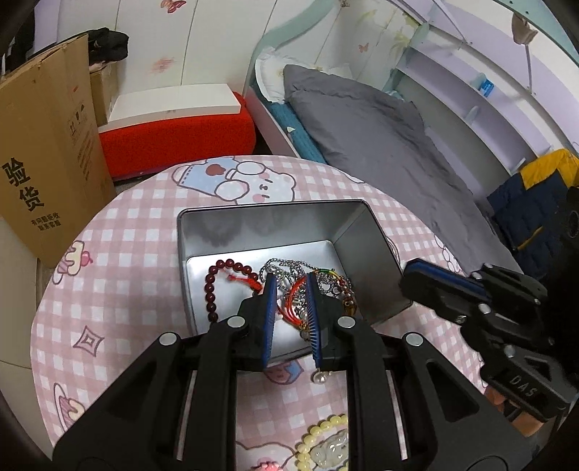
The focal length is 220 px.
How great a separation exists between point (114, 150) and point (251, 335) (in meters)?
1.040

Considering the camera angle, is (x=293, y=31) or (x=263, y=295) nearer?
(x=263, y=295)

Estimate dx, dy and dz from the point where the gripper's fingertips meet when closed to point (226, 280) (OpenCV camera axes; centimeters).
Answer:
(-5.1, 1.1, 3.9)

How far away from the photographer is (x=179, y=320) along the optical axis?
140mm

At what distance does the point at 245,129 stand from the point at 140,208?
93.8 centimetres

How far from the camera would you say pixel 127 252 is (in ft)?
0.497

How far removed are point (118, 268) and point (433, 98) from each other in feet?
6.122

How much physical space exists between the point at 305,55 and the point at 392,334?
1430mm

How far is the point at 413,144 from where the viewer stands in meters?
1.011

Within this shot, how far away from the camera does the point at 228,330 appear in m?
0.073

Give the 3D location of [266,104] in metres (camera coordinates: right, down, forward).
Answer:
(-0.116, -0.565, 0.968)

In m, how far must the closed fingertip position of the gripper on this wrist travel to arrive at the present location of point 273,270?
0.058

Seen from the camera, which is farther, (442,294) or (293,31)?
(293,31)

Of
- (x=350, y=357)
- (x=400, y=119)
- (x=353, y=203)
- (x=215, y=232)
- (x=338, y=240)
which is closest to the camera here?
(x=350, y=357)

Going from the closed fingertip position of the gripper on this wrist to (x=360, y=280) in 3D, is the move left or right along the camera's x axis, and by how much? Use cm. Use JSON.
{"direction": "right", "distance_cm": 6.2}

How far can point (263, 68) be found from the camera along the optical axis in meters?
0.968

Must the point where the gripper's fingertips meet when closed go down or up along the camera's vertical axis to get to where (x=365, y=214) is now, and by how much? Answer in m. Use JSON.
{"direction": "up", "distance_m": 0.042}

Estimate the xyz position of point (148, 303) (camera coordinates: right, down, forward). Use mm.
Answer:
(-108, 62, 137)

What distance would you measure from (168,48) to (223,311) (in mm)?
1213

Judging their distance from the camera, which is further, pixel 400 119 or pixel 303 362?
pixel 400 119

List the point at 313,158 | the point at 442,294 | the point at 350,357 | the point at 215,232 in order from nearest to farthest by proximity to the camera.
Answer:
the point at 350,357 → the point at 442,294 → the point at 215,232 → the point at 313,158

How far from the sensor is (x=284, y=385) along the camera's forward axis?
0.136m

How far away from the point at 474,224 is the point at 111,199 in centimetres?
165.3

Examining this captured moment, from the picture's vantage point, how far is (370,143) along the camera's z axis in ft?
2.765

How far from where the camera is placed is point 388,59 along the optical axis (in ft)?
4.083

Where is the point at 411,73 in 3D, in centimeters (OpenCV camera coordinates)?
(94.0, -115.8, 126.1)

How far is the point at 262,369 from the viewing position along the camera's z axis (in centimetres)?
6.8
